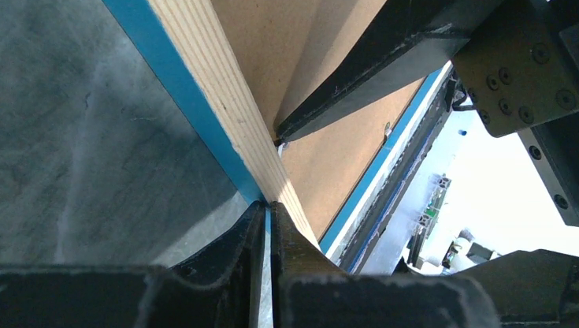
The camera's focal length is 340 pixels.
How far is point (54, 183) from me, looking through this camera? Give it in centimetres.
Somewhere near 8.6 cm.

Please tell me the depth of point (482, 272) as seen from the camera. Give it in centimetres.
Approximately 12.7 cm.

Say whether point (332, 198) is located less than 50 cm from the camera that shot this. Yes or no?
Yes.

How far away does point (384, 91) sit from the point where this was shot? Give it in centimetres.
The camera is 13.3 cm from point (384, 91).

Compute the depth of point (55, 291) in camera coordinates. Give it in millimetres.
Estimated at 32 mm.

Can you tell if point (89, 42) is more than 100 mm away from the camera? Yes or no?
No.

